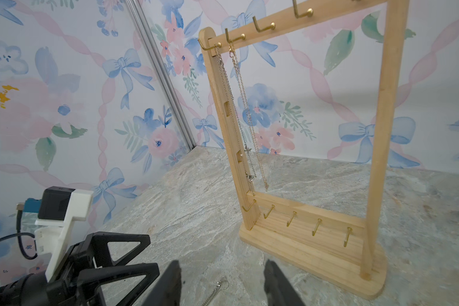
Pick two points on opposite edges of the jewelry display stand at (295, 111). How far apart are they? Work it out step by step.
True size ≈ 35.8 cm
Edges: (283, 259), (305, 1)
Apparent size = √((305 - 283)² + (259 - 1)²) = 259 px
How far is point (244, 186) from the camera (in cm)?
39.3
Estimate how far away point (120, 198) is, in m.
0.744
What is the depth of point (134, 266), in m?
0.225
